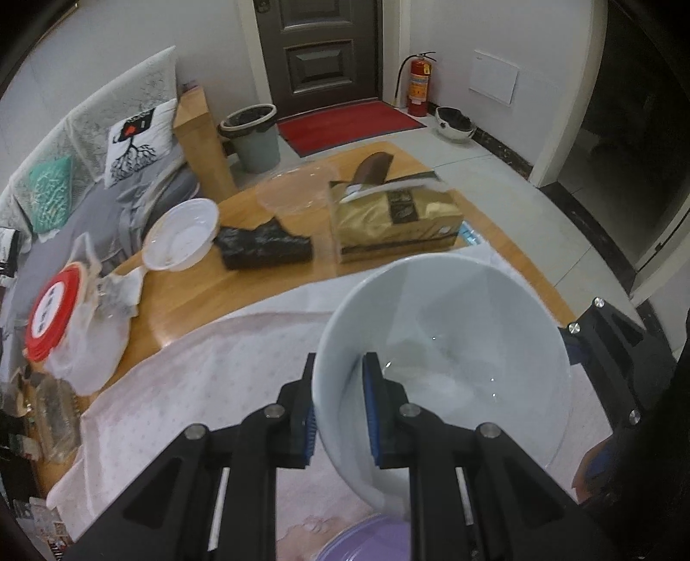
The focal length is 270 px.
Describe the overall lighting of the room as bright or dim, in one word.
Dim
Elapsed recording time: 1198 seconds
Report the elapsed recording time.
1198 seconds
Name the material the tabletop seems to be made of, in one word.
Wood
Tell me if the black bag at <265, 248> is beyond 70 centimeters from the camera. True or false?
False
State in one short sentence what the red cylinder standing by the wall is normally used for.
It is used to put out fires.
